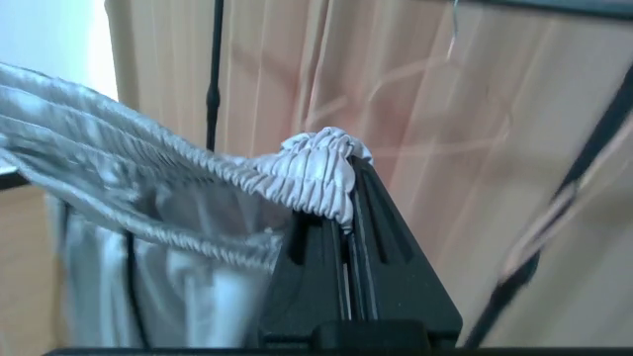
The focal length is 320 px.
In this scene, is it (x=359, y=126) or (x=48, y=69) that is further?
(x=48, y=69)

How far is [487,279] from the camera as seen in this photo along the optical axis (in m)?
0.792

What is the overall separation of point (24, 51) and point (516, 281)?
195.3cm

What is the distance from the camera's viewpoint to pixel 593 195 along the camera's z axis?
2.069 feet

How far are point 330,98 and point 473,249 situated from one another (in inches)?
20.59

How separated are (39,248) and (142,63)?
0.818 m

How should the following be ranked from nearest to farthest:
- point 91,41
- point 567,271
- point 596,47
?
point 596,47 → point 567,271 → point 91,41

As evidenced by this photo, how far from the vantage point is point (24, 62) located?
1425 mm

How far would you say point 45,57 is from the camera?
1.416 m

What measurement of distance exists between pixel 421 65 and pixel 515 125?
227mm

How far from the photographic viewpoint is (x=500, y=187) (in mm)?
699

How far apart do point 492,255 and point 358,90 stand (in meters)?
0.514

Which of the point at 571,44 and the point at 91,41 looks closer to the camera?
the point at 571,44

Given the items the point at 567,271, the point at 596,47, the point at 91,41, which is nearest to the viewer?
the point at 596,47

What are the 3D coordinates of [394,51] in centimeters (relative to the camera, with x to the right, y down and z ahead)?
(17.7, -27.6, 70.3)

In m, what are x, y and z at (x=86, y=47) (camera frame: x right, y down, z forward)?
(-0.994, -0.565, 1.378)

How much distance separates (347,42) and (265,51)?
238mm

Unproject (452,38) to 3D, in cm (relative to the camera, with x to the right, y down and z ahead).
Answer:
(28.0, -28.1, 64.0)

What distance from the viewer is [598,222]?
2.121 ft

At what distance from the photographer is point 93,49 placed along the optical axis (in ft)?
4.517

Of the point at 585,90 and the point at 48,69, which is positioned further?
the point at 48,69

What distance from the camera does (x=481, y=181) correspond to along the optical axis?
0.716 metres

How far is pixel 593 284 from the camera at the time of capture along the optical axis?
69.5 centimetres
